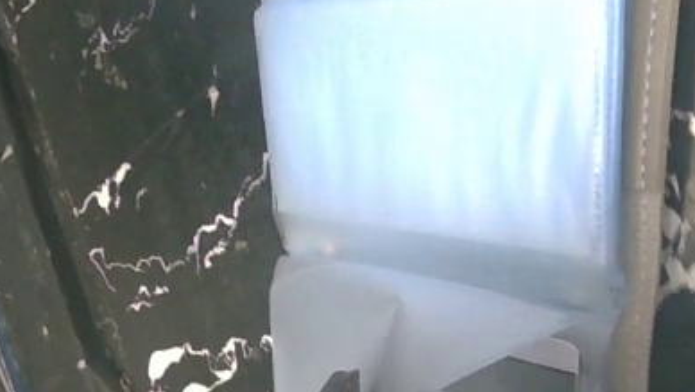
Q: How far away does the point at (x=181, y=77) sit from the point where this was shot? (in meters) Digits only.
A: 0.248
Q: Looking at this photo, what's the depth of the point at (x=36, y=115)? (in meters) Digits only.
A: 0.314
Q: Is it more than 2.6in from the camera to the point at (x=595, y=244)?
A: Yes
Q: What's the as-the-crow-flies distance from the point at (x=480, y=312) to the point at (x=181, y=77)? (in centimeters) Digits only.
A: 12.9
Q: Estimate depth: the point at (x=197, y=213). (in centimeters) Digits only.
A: 25.0
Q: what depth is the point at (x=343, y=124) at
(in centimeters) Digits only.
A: 18.6
